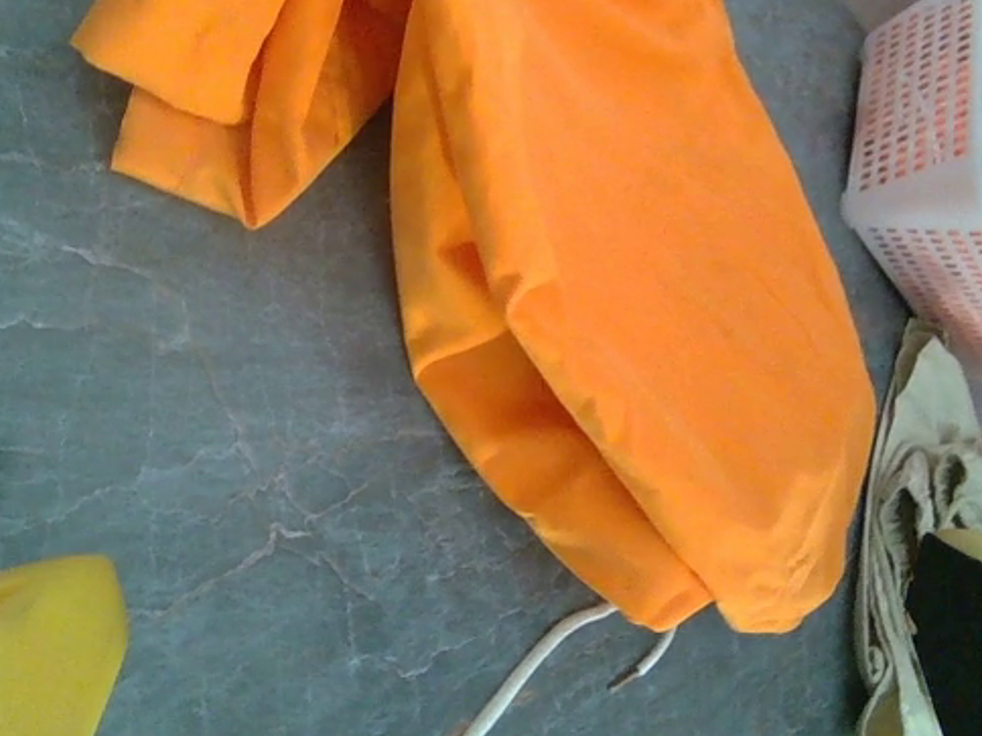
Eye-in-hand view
Relative to the gripper, the drawstring at 589,615 is on the right.
The drawstring at 589,615 is at a depth of 33.9 cm.
The remaining forward travel before the fingers are even with the cloth at 629,335 is 18.0 cm.
In this camera frame, the fingers aim at the drawstring at 589,615 once they move down.
The arm's lateral step to align the jaws with the cloth at 629,335 is 4.2 cm right.
